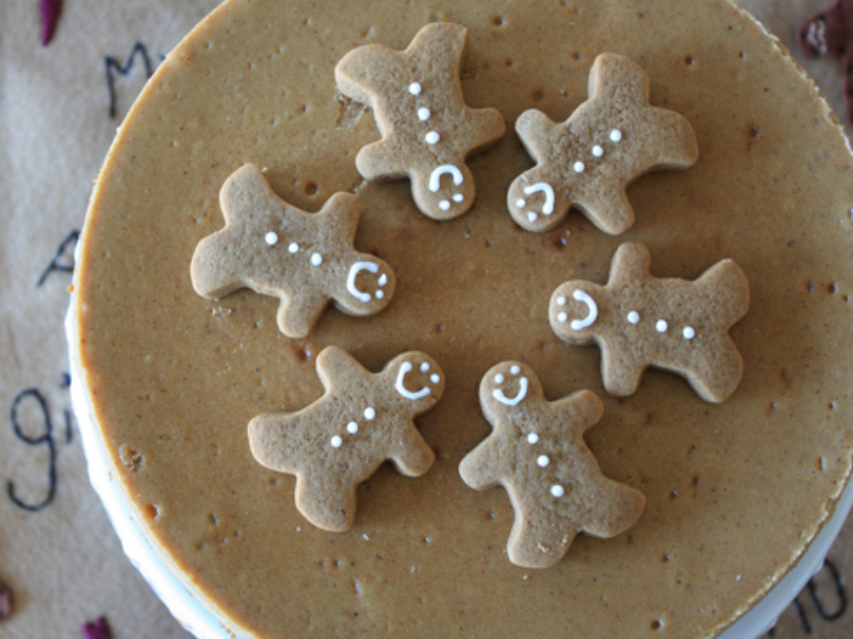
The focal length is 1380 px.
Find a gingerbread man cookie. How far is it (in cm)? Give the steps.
Location: (546, 467)
Edges: (496, 367), (578, 531)
Apparent span = sqrt((578 - 496)^2 + (531 - 367)^2) = 183 px
Actual span ≈ 5.0 cm
Depth = focal length * actual span / apparent span = 1380 * 5.0 / 183 = 37.7 cm
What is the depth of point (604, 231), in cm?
39.3
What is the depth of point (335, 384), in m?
0.382
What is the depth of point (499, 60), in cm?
40.5
